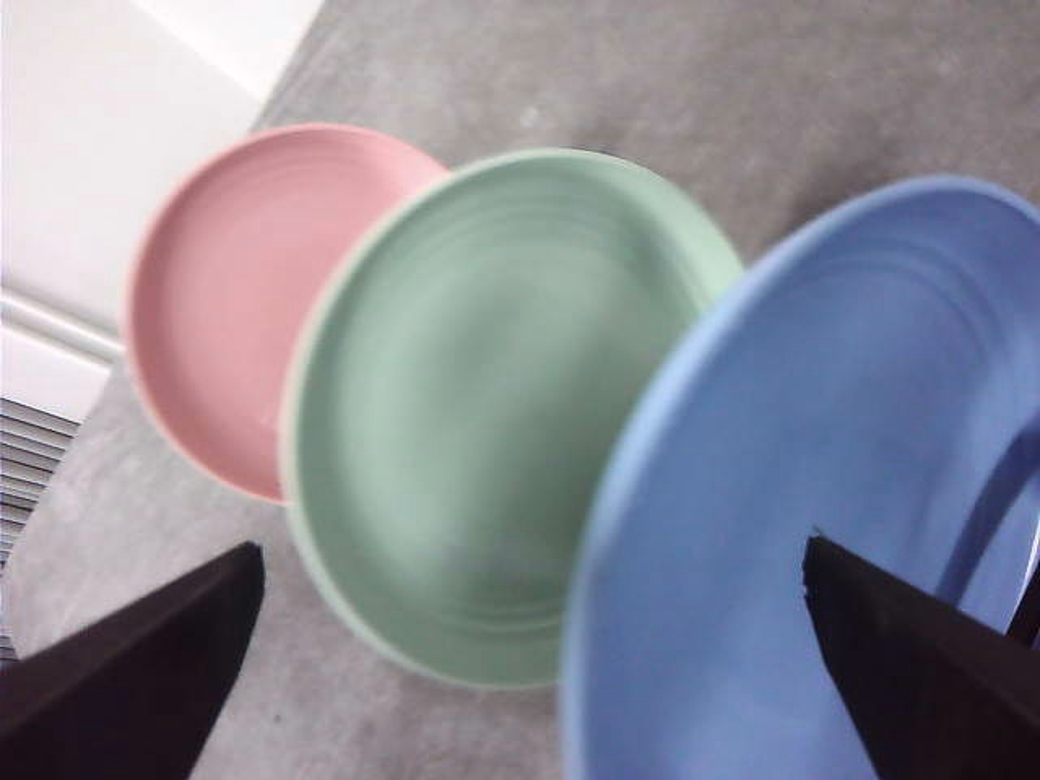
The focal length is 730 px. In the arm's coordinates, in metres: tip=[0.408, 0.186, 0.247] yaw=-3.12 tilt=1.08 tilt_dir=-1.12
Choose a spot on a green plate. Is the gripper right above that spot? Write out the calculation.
Green plate: at (473, 408)
Going straight down, the gripper lands at: (624, 601)
Gap right in the image: about -0.089 m
Gap up in the image: about 0.098 m
Image right, in the arm's axes = (cos(yaw), sin(yaw)) = (cos(-3.12), sin(-3.12)) = (-1.000, -0.022)
Image up, in the arm's axes = (-sin(yaw), cos(yaw)) = (0.022, -1.000)
Move = gap right * image right + gap up * image up = -0.089 * (-1.000, -0.022) + 0.098 * (0.022, -1.000) = (0.091, -0.096) m
Target = tip + move = (0.408, 0.186) + (0.091, -0.096) = (0.499, 0.090) m
Length of the move = sqrt(0.091^2 + (-0.096)^2) = 0.132 m
Lined up (within 0.02 m)? 0.132 >= 0.02, so no
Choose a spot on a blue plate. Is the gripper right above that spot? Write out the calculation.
Blue plate: at (813, 441)
Going straight down, the gripper lands at: (624, 601)
Gap right in the image: about 0.030 m
Gap up in the image: about 0.045 m
Image right, in the arm's axes = (cos(yaw), sin(yaw)) = (cos(-3.12), sin(-3.12)) = (-1.000, -0.022)
Image up, in the arm's axes = (-sin(yaw), cos(yaw)) = (0.022, -1.000)
Move = gap right * image right + gap up * image up = 0.030 * (-1.000, -0.022) + 0.045 * (0.022, -1.000) = (-0.029, -0.046) m
Target = tip + move = (0.408, 0.186) + (-0.029, -0.046) = (0.379, 0.140) m
Length of the move = sqrt((-0.029)^2 + (-0.046)^2) = 0.054 m
Lined up (within 0.02 m)? 0.054 >= 0.02, so no
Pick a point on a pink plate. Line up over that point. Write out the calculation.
Pink plate: at (229, 293)
Going straight down, the gripper lands at: (624, 601)
Gap right in the image: about -0.236 m
Gap up in the image: about 0.204 m
Image right, in the arm's axes = (cos(yaw), sin(yaw)) = (cos(-3.12), sin(-3.12)) = (-1.000, -0.022)
Image up, in the arm's axes = (-sin(yaw), cos(yaw)) = (0.022, -1.000)
Move = gap right * image right + gap up * image up = -0.236 * (-1.000, -0.022) + 0.204 * (0.022, -1.000) = (0.240, -0.199) m
Target = tip + move = (0.408, 0.186) + (0.240, -0.199) = (0.648, -0.013) m
Length of the move = sqrt(0.240^2 + (-0.199)^2) = 0.312 m
Lined up before the move (within 0.02 m)? 0.312 >= 0.02, so no
